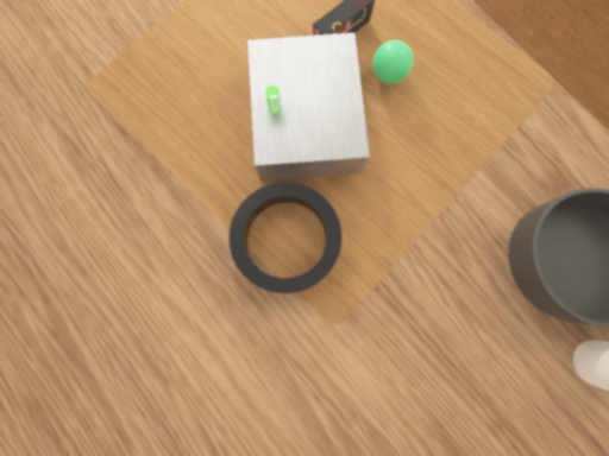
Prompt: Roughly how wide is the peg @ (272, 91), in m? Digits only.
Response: 0.013

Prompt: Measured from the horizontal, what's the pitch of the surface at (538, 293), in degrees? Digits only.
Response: 88

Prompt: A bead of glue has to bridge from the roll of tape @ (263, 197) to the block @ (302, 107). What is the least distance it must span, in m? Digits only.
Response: 0.011

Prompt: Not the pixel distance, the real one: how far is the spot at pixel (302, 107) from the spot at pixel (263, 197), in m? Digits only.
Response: 0.091

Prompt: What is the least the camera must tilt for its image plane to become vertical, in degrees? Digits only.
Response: 79

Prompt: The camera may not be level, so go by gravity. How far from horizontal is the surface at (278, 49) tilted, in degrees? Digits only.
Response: 0

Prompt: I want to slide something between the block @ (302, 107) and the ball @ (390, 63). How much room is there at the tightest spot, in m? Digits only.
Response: 0.021

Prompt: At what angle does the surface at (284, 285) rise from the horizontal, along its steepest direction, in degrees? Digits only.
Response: 0

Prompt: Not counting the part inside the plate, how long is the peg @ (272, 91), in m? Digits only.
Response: 0.025

